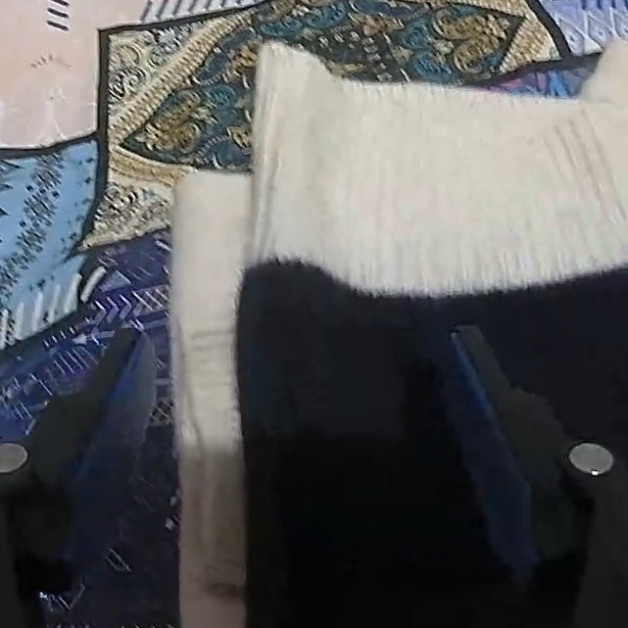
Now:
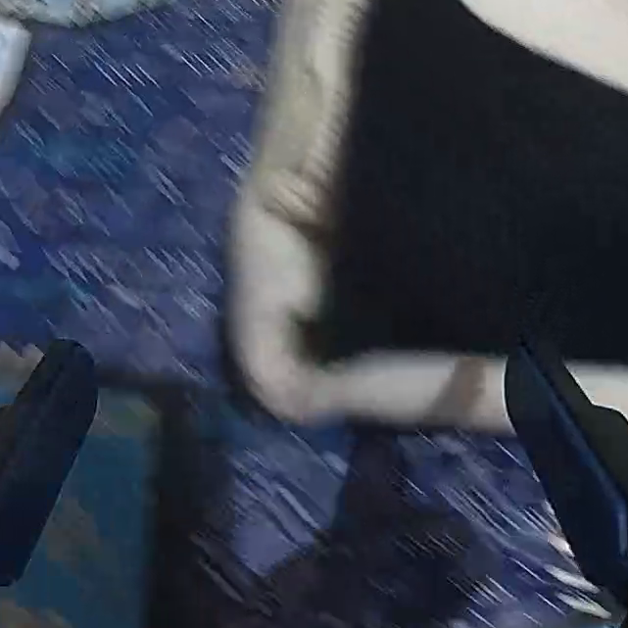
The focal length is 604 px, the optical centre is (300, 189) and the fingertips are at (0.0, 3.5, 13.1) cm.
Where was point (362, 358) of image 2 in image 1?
out of view
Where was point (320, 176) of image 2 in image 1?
[231, 559]
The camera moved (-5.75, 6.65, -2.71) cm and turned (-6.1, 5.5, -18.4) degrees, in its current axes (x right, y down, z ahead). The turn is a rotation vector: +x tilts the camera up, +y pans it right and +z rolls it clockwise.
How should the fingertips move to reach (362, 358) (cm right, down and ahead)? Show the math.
In image 1: out of view, so can't triangulate
Depth ≈ 13.8 cm
Right of the camera ≈ 1.5 cm
Down from the camera ≈ 4.0 cm
From the fingertips = (right, down, depth) − fingertips = (1.5, 4.0, 13.8) − (0.0, 3.5, 13.1) = (1.5, 0.5, 0.7) cm
Would the fingertips close on that exact spot? maybe
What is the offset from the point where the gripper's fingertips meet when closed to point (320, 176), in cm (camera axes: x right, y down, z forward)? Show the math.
In image 1: (231, 559)
Lens distortion: too large to triangulate
Depth ≈ 15.4 cm
Right of the camera = (x − centre x) × depth ÷ focal length = (320 − 300) × 15.4 ÷ 604 = 0.5 cm
Down from the camera = (y − centre y) × depth ÷ focal length = (176 − 189) × 15.4 ÷ 604 = -0.3 cm
From the fingertips = (right, down, depth) − fingertips = (0.5, -0.3, 15.4) − (0.0, 3.5, 13.1) = (0.5, -3.8, 2.3) cm
Would the fingertips close on that exact spot? no
